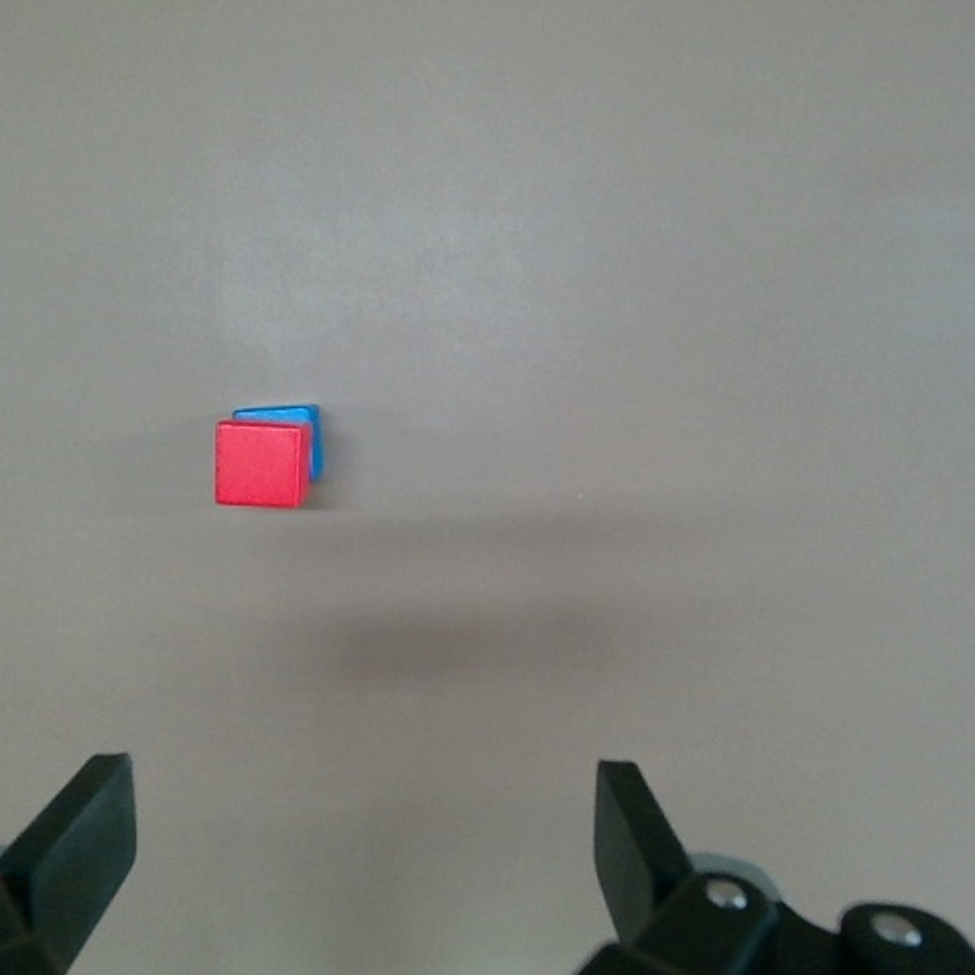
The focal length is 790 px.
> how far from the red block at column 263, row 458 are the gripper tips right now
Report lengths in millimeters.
312 millimetres.
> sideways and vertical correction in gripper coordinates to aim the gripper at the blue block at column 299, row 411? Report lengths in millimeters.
Left: 65 millimetres, then up: 70 millimetres.
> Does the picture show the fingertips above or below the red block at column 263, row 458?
Below.
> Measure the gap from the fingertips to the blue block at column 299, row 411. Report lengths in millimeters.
364 millimetres.
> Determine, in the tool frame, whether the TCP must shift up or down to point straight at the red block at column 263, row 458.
Up.
